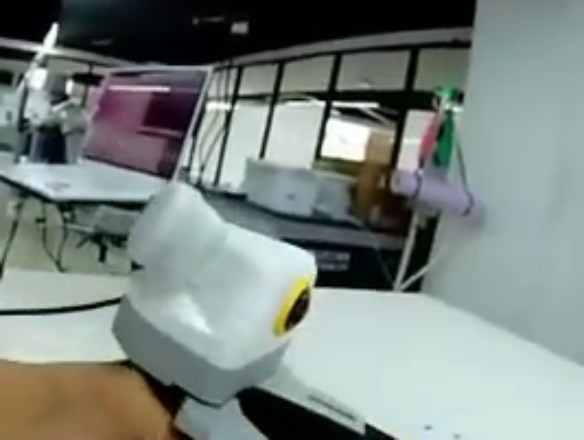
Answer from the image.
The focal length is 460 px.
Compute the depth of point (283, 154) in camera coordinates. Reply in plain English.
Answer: Roughly 5.41 m from the viewpoint.
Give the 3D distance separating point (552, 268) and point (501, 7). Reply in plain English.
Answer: It's about 1.63 m.
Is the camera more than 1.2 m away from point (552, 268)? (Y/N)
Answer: Y.
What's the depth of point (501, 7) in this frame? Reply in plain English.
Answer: It's roughly 2.56 m from the lens.
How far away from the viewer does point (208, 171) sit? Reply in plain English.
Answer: That's 6.50 m.
